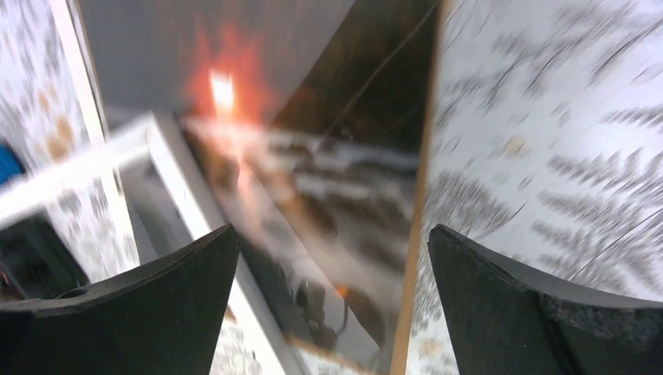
farther one between point (22, 83) and point (216, 276): point (22, 83)
depth of point (106, 166): 27.1 cm
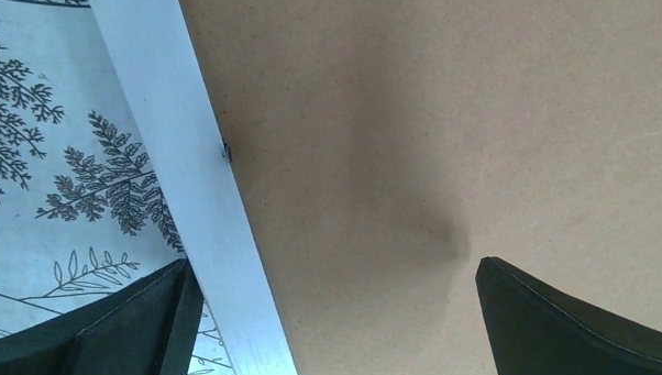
farther one between point (253, 4) and point (530, 271): point (530, 271)
depth of point (628, 218): 17.9 cm
